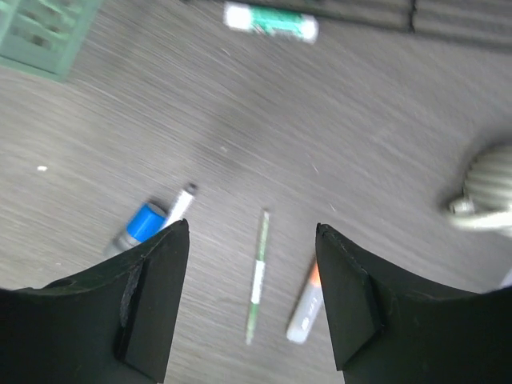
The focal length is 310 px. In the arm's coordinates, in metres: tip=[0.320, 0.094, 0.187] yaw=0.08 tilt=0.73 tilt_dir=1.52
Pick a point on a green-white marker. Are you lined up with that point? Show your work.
Green-white marker: at (264, 232)
Going straight down, the gripper lands at: (235, 183)
Offset right in the picture ≈ 0.031 m
Offset up in the picture ≈ -0.054 m
Picture right, in the arm's axes = (cos(yaw), sin(yaw)) = (cos(0.08), sin(0.08)) = (0.997, 0.080)
Picture up, in the arm's axes = (-sin(yaw), cos(yaw)) = (-0.080, 0.997)
Move = offset right * picture right + offset up * picture up = 0.031 * (0.997, 0.080) + (-0.054) * (-0.080, 0.997) = (0.035, -0.051) m
New position = tip + move = (0.320, 0.094) + (0.035, -0.051) = (0.355, 0.043) m
Length of the move = sqrt(0.035^2 + (-0.051)^2) = 0.062 m
Lined up (within 0.02 m)? 0.062 >= 0.02, so no
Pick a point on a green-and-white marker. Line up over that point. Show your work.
Green-and-white marker: at (270, 22)
Going straight down, the gripper lands at: (235, 183)
Offset right in the picture ≈ 0.032 m
Offset up in the picture ≈ 0.146 m
Picture right, in the arm's axes = (cos(yaw), sin(yaw)) = (cos(0.08), sin(0.08)) = (0.997, 0.080)
Picture up, in the arm's axes = (-sin(yaw), cos(yaw)) = (-0.080, 0.997)
Move = offset right * picture right + offset up * picture up = 0.032 * (0.997, 0.080) + 0.146 * (-0.080, 0.997) = (0.020, 0.148) m
New position = tip + move = (0.320, 0.094) + (0.020, 0.148) = (0.340, 0.242) m
Length of the move = sqrt(0.020^2 + 0.148^2) = 0.149 m
Lined up before the move (within 0.02 m)? 0.149 >= 0.02, so no
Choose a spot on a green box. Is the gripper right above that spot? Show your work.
Green box: at (43, 32)
Going straight down, the gripper lands at: (235, 183)
Offset right in the picture ≈ -0.153 m
Offset up in the picture ≈ 0.127 m
Picture right, in the arm's axes = (cos(yaw), sin(yaw)) = (cos(0.08), sin(0.08)) = (0.997, 0.080)
Picture up, in the arm's axes = (-sin(yaw), cos(yaw)) = (-0.080, 0.997)
Move = offset right * picture right + offset up * picture up = -0.153 * (0.997, 0.080) + 0.127 * (-0.080, 0.997) = (-0.163, 0.114) m
New position = tip + move = (0.320, 0.094) + (-0.163, 0.114) = (0.157, 0.208) m
Length of the move = sqrt((-0.163)^2 + 0.114^2) = 0.199 m
Lined up (within 0.02 m)? 0.199 >= 0.02, so no
